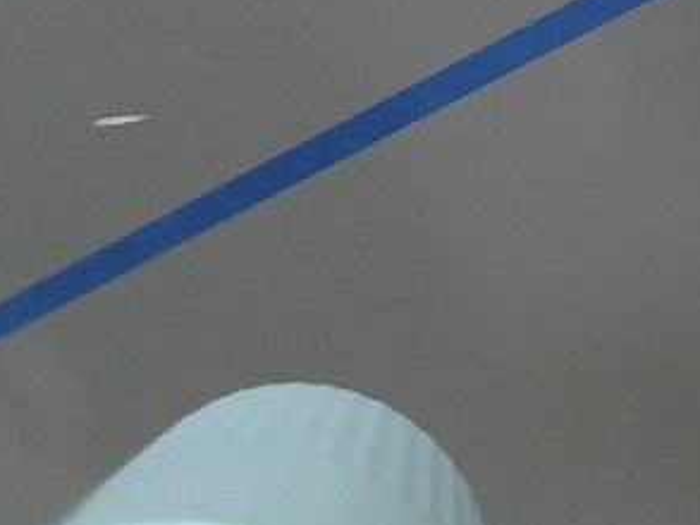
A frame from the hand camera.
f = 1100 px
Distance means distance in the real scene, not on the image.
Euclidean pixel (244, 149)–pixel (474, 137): 6.8 cm
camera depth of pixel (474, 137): 31.6 cm
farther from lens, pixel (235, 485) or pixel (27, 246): Pixel (27, 246)
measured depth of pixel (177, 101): 33.1 cm
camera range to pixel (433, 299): 32.6 cm
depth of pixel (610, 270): 31.5 cm
